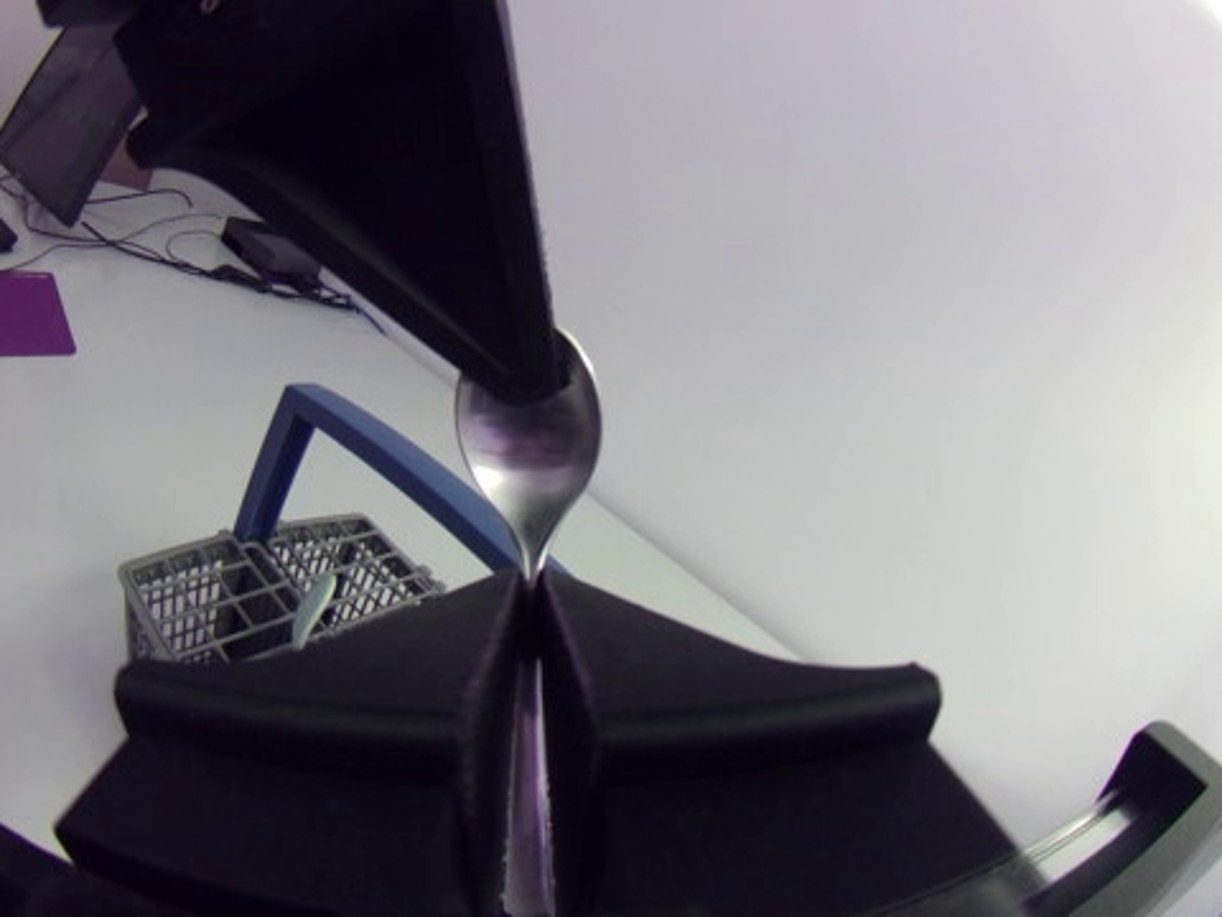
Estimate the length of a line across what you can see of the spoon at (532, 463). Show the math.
Physical span ≈ 2.7 cm
Opposite edges: (479, 489), (603, 429)
Apparent span = √((603 − 479)² + (489 − 429)²) = 138 px
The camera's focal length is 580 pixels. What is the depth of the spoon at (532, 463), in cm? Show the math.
Depth = focal length × physical span / apparent span = 580 × 2.7 / 138 = 11.3 cm
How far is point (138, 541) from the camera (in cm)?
34.3
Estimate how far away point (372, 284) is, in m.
0.085
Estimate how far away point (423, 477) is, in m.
0.185
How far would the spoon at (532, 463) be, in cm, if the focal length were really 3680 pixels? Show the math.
Depth = focal length × physical span / apparent span = 3680 × 2.7 / 138 = 72.0 cm
